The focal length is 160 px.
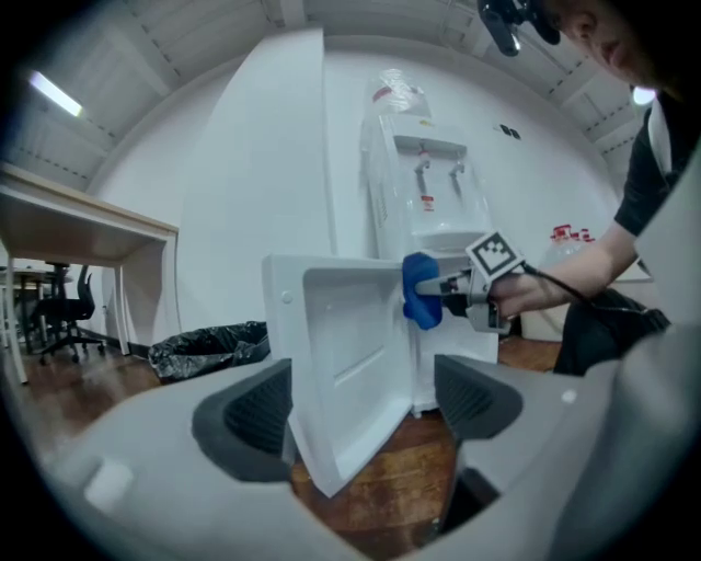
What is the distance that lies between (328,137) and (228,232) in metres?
0.66

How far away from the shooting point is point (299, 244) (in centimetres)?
39.2

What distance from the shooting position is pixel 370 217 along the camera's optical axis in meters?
0.64

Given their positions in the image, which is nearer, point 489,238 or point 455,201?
point 489,238

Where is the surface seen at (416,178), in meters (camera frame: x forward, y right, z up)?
(0.390, 0.166, 0.276)

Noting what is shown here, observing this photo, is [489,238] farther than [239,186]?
No

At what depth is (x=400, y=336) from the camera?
356mm

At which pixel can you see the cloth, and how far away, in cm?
(424, 312), 30.6 cm

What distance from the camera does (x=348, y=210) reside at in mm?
639

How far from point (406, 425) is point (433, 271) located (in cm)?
36.7

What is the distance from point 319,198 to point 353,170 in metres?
0.38

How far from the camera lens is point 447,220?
1.277ft

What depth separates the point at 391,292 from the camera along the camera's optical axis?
352mm

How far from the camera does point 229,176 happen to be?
1.330ft

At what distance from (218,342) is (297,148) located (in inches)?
22.82

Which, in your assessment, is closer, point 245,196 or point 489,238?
point 489,238

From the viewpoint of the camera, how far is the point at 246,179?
405mm

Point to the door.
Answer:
[338, 352]

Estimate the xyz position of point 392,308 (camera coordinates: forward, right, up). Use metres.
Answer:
(0.353, 0.082, -0.061)
